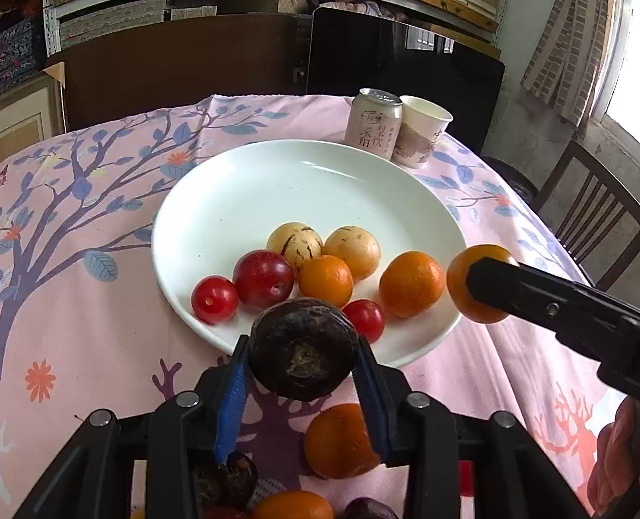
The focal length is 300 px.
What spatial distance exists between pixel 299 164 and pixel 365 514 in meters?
0.309

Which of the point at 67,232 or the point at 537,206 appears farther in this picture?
the point at 537,206

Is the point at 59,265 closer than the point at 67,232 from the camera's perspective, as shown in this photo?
Yes

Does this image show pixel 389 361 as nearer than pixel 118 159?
Yes

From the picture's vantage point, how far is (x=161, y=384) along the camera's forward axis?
6.05 inches

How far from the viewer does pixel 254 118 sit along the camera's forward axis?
0.400 m

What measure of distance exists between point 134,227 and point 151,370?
14.3 centimetres

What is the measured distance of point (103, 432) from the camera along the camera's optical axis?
53 mm

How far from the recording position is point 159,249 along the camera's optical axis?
182 millimetres

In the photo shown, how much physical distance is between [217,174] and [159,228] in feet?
0.300

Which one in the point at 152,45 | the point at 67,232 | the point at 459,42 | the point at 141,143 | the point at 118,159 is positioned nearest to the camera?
the point at 67,232

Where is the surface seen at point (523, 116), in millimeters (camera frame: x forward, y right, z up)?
(1112, 1034, 723)

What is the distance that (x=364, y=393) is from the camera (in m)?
0.094

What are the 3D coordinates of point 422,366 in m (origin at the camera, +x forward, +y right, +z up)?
(0.193, 0.074, -0.075)

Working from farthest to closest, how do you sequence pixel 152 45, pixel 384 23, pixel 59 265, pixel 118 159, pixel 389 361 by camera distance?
pixel 384 23 → pixel 152 45 → pixel 118 159 → pixel 59 265 → pixel 389 361

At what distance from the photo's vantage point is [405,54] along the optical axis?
887 mm

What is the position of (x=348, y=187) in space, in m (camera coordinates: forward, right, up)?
(0.307, 0.030, 0.076)

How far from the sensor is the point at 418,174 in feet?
1.206

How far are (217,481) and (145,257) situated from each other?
0.595 ft

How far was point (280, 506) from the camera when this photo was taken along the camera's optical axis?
0.335 feet

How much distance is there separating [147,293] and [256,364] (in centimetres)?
13.8

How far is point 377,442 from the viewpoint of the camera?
0.236 ft

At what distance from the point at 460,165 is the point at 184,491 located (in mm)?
466
